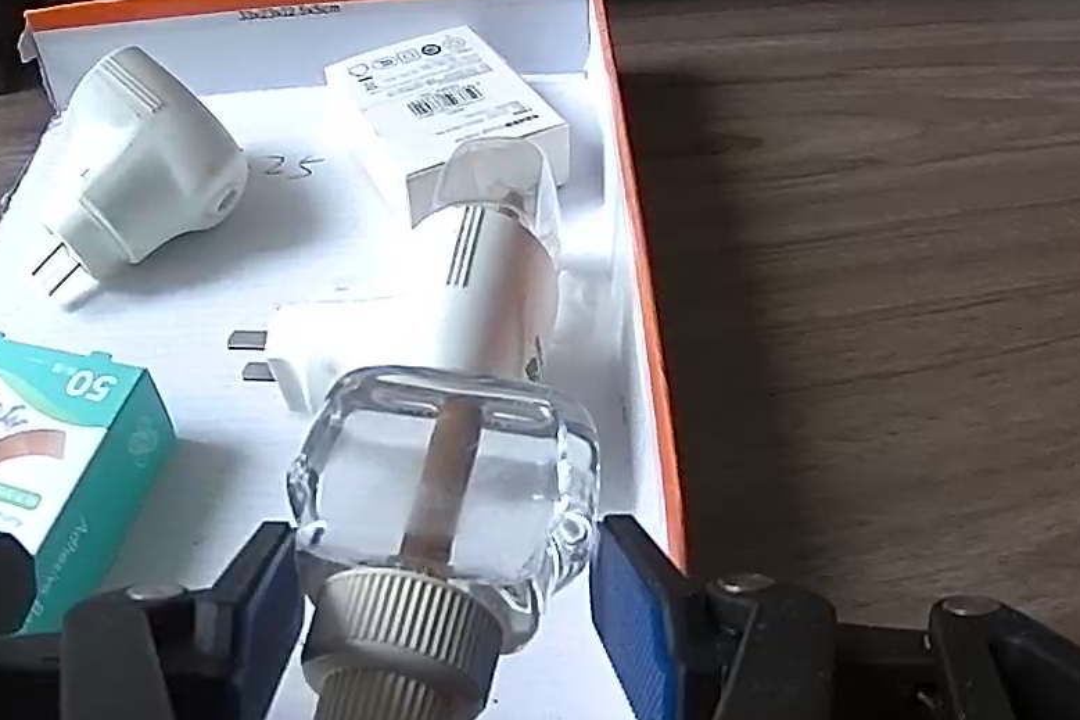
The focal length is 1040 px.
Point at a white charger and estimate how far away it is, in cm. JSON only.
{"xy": [153, 165], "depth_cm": 31.8}
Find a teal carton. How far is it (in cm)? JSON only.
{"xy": [53, 440], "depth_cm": 25.0}
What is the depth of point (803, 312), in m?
0.302
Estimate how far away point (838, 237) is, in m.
0.324
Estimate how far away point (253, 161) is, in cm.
37.6
